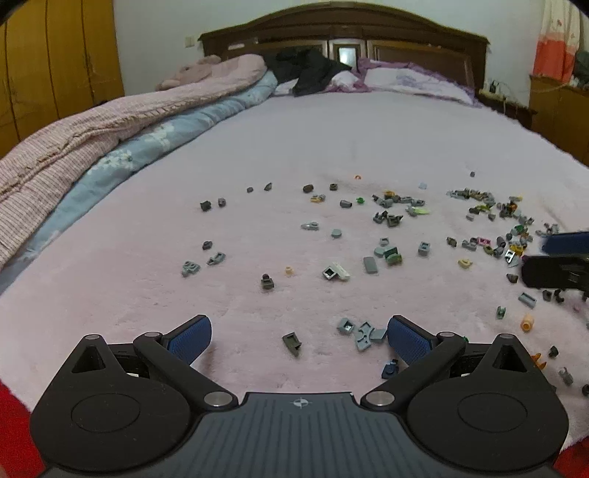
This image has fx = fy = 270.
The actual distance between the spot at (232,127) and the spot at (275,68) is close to 96.0 centimeters.
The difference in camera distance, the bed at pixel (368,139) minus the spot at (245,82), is -61.2 centimeters.
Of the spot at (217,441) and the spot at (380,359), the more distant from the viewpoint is the spot at (380,359).
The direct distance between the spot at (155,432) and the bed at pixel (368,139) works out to 51.7 centimeters.
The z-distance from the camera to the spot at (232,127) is 68.9 centimeters.
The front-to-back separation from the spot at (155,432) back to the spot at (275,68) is 128.9 centimeters.
